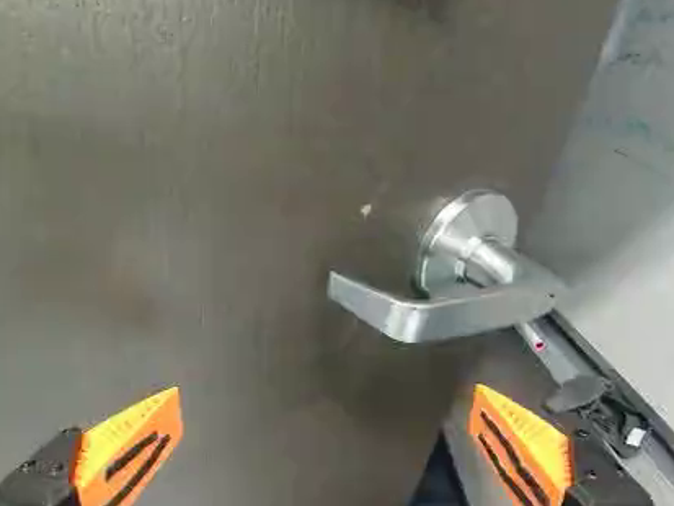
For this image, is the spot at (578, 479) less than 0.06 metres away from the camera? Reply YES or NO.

NO

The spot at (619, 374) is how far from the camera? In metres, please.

0.677 metres

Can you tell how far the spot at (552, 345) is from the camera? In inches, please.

31.3 inches

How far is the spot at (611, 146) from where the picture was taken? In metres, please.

0.829 metres

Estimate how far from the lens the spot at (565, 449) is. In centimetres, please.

12.7 centimetres

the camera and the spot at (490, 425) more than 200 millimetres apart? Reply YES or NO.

NO

